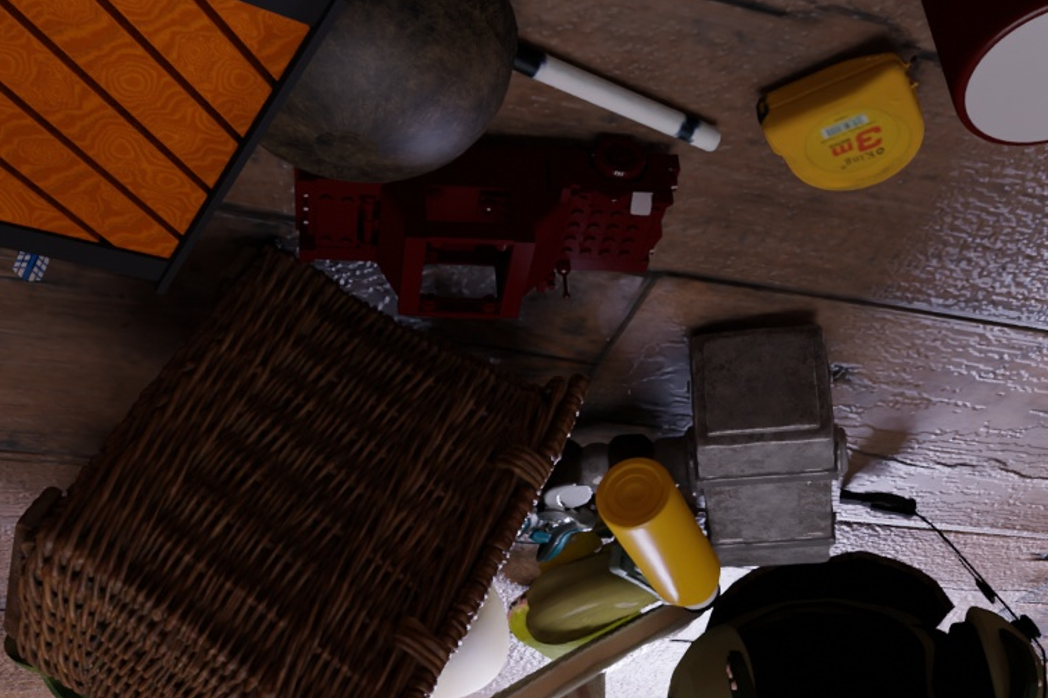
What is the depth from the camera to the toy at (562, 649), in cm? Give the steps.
Edge pixels: (513, 601), (631, 619)
Real size across the view ≈ 9.6 cm
Apparent size = √((631 − 513)² + (619 − 601)²) = 119 px
Focal length ≈ 1270 px
Distance from the camera = focal length × real size / apparent size = 1270 × 9.6 / 119 = 102.5 cm
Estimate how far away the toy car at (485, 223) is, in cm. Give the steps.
Edge pixels: (293, 206), (674, 199)
Real size across the view ≈ 17.1 cm
Apparent size = √((674 − 293)² + (206 − 199)²) = 381 px
Distance from the camera = focal length × real size / apparent size = 1270 × 17.1 / 381 = 57.0 cm
